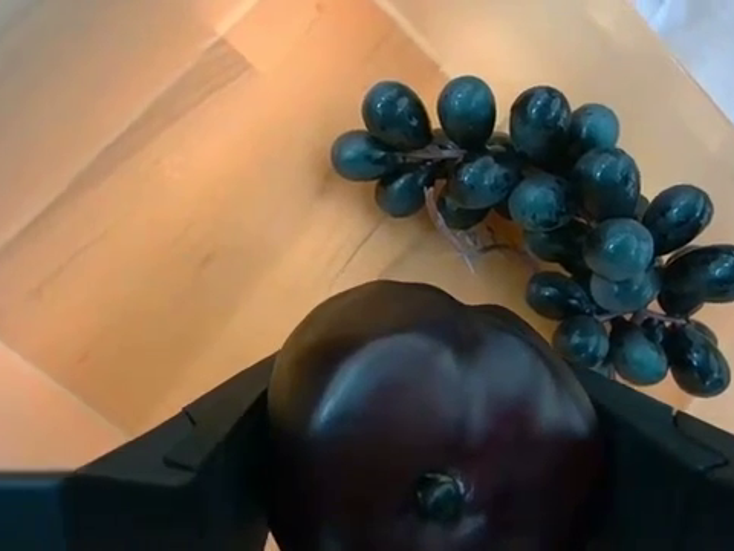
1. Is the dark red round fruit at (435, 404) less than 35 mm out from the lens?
no
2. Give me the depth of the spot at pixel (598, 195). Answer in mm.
138
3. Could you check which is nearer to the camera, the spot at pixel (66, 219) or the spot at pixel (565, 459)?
spot at pixel (565, 459)
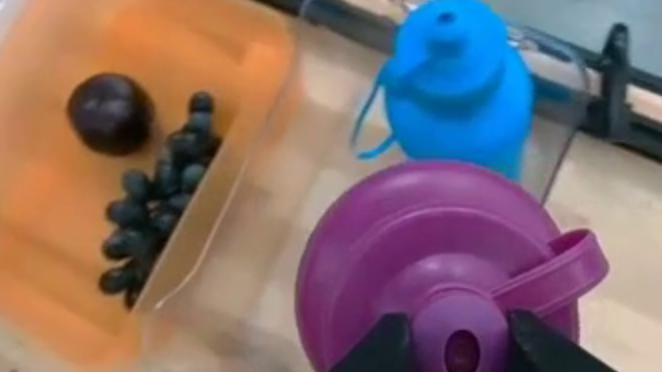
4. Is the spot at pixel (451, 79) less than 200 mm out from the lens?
no
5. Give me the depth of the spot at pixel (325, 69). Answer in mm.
489
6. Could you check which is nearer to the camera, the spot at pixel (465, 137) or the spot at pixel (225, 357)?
spot at pixel (465, 137)
